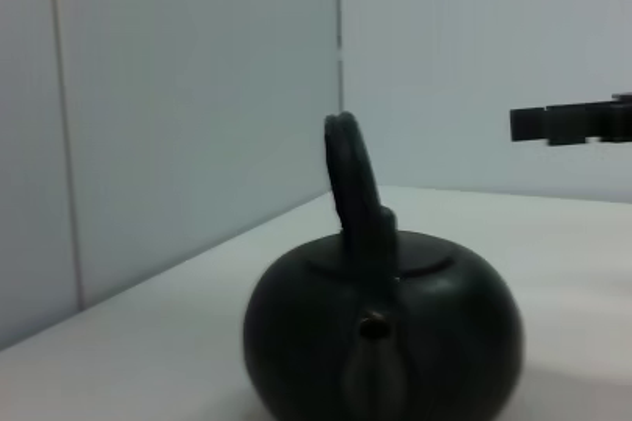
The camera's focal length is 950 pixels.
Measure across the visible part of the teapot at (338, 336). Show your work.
Real span ~ 11.6 cm
Edges: (264, 405), (443, 240)
Span in pixels = sqrt((443 - 264)**2 + (405 - 240)**2) = 243 px
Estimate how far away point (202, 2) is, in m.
0.750
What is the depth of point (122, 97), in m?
0.681
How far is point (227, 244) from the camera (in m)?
0.796
